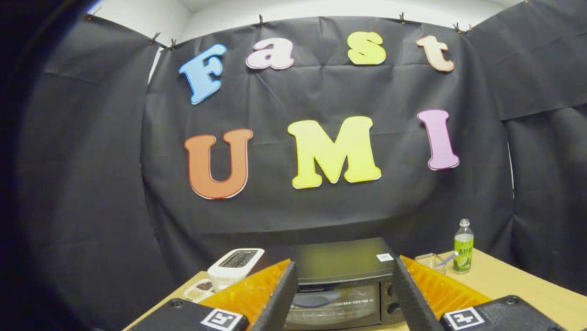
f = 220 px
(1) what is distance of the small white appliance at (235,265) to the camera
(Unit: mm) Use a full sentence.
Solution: By my estimate, the small white appliance at (235,265) is 515 millimetres from the camera.
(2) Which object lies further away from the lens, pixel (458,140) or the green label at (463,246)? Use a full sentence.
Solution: Of pixel (458,140) and the green label at (463,246), the camera is farther from pixel (458,140).
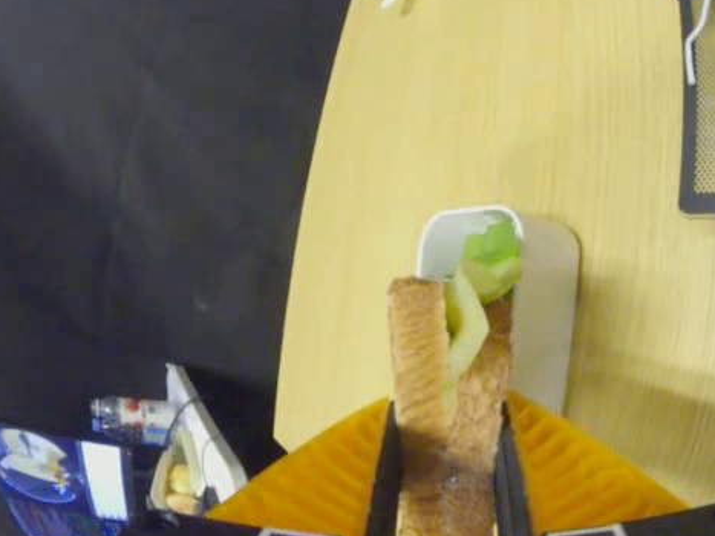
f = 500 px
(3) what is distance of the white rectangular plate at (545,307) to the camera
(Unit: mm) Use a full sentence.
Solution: By my estimate, the white rectangular plate at (545,307) is 204 millimetres from the camera.
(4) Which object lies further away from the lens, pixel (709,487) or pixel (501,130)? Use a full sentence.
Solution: Of pixel (709,487) and pixel (501,130), the camera is farther from pixel (501,130).
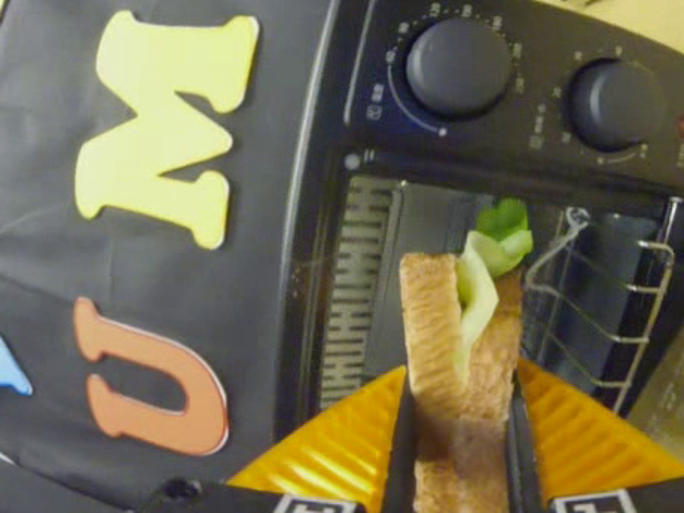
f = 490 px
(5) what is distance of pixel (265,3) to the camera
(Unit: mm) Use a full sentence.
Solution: By my estimate, pixel (265,3) is 563 millimetres from the camera.
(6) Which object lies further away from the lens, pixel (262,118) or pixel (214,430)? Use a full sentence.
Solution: Of pixel (262,118) and pixel (214,430), the camera is farther from pixel (214,430).
